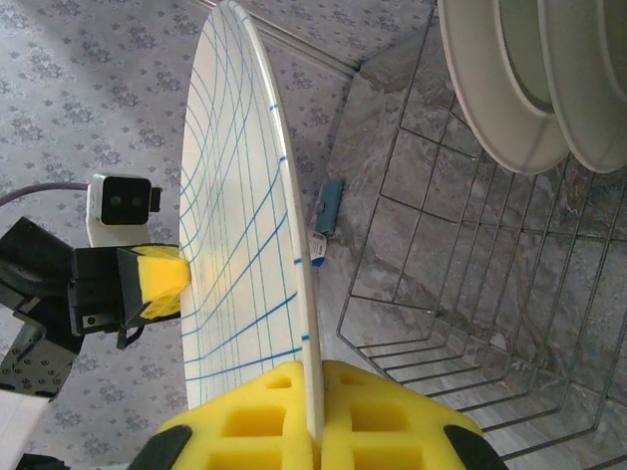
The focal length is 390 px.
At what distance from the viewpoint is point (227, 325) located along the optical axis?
19.1 cm

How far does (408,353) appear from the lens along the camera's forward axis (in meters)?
0.482

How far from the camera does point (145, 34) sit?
732 millimetres

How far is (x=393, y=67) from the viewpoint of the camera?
70.8cm

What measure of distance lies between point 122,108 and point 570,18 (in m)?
0.750

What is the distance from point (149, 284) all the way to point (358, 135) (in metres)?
0.573

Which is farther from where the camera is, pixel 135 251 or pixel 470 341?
pixel 470 341

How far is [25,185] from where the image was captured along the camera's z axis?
0.689 m

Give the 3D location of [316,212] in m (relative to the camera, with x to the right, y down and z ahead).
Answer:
(0.006, -0.046, 0.796)

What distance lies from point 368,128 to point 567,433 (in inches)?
22.19

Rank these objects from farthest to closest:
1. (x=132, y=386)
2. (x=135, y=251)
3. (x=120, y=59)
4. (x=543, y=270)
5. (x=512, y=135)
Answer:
(x=132, y=386) > (x=120, y=59) > (x=543, y=270) > (x=135, y=251) > (x=512, y=135)

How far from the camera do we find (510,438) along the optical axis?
0.344 meters

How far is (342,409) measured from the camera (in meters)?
0.069

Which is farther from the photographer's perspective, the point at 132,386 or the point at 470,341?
the point at 132,386

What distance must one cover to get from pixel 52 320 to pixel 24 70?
0.542 m

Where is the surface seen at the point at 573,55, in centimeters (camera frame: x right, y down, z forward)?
(12.6, -8.7, 18.6)

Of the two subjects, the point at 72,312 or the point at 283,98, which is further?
the point at 283,98

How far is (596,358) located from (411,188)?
12.69 inches

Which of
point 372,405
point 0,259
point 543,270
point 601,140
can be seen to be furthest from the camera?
point 543,270

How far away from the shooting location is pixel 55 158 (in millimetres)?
702

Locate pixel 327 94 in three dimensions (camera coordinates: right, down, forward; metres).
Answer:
(0.032, -0.325, 0.894)

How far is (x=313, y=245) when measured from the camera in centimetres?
74.0

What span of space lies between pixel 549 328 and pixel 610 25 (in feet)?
0.774
